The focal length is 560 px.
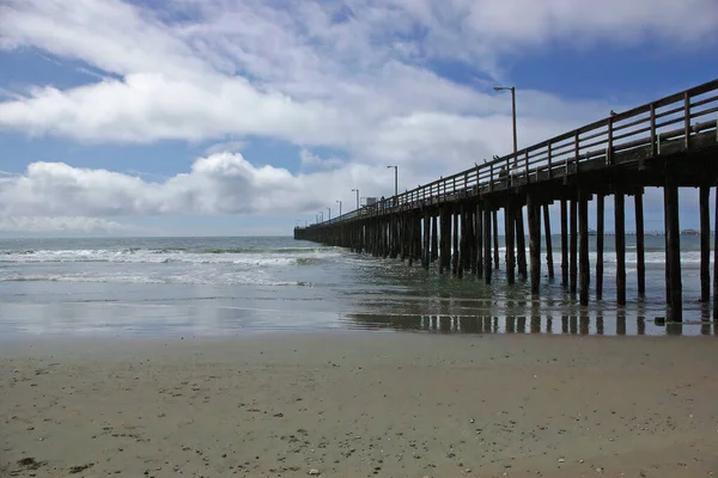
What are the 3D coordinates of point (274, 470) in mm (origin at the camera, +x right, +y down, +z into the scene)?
(-556, 1525, 3682)

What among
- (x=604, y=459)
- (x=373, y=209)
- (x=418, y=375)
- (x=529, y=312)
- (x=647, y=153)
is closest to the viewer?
(x=604, y=459)

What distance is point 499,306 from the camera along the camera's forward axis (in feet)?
43.4

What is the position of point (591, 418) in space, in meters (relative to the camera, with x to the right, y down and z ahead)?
(1.92, 1.48, 4.60)

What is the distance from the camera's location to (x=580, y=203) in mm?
13344

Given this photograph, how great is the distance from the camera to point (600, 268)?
15.2m

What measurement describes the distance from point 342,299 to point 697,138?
9.16m

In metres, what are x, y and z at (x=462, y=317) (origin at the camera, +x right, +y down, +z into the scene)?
(2.08, 1.58, 11.26)

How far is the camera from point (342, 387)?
563cm

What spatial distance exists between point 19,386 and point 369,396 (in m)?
3.61

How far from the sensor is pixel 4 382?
5.91 metres

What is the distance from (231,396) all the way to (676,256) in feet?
27.1

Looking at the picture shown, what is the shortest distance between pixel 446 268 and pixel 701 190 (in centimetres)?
1399

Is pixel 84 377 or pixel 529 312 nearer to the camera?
pixel 84 377

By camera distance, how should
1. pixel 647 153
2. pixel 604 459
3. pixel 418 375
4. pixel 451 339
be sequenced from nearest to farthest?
1. pixel 604 459
2. pixel 418 375
3. pixel 451 339
4. pixel 647 153

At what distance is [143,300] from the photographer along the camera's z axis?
14.7 meters

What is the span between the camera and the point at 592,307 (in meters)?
13.1

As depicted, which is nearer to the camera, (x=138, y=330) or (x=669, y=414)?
(x=669, y=414)

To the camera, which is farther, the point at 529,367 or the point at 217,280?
the point at 217,280

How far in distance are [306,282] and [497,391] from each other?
50.9ft

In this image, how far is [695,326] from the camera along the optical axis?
9.75 m

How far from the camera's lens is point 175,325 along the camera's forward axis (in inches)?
399

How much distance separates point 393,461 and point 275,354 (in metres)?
3.88
